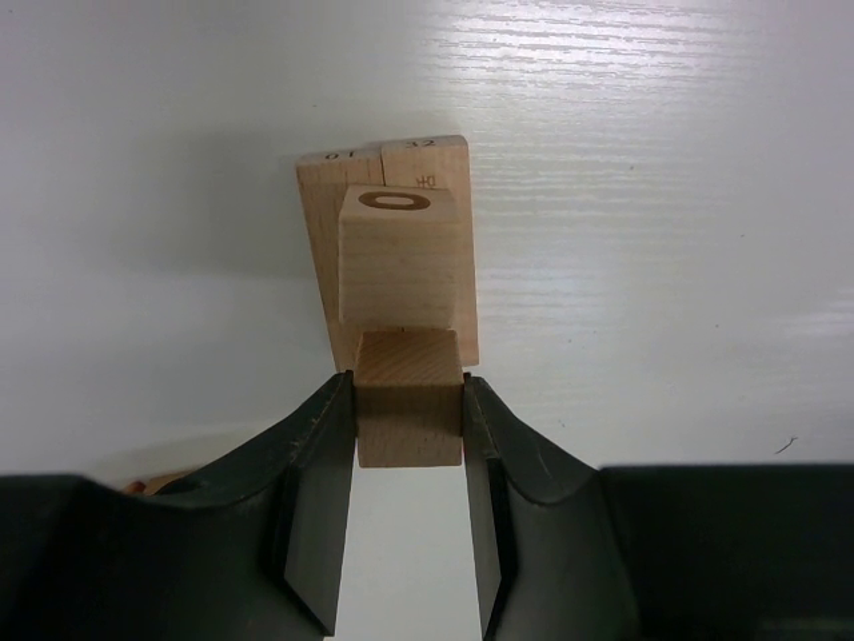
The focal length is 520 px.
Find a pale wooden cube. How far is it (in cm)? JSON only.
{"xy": [398, 233], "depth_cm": 12.5}
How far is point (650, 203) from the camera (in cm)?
17.1
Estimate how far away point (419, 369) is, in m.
0.136
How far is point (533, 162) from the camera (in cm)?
16.2
